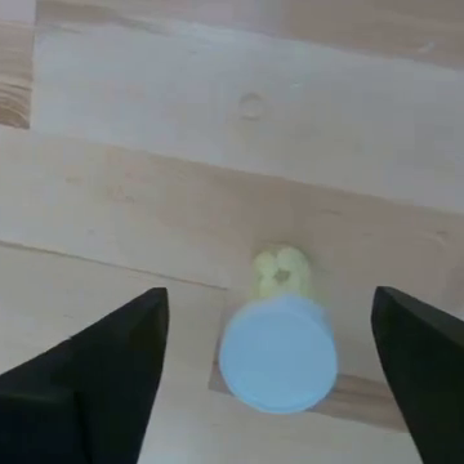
Prompt: What is the depth value of the greenish medicine bottle seen at [279, 355]?
Response: about 3.7 in

